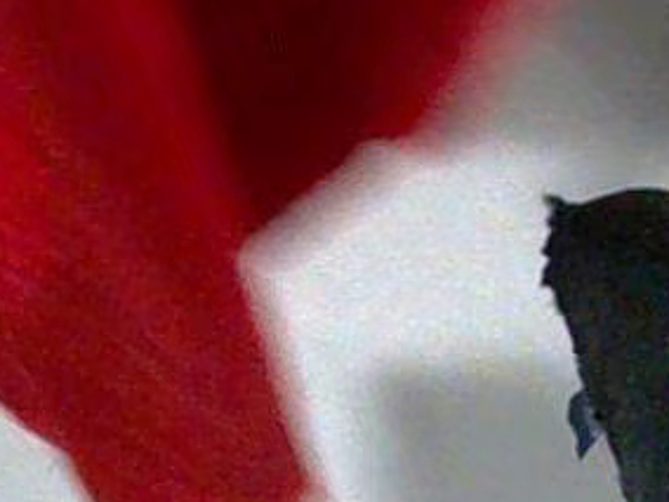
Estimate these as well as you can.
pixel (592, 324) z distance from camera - 9.9 centimetres
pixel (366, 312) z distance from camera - 72.2 centimetres
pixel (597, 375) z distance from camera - 9.9 centimetres
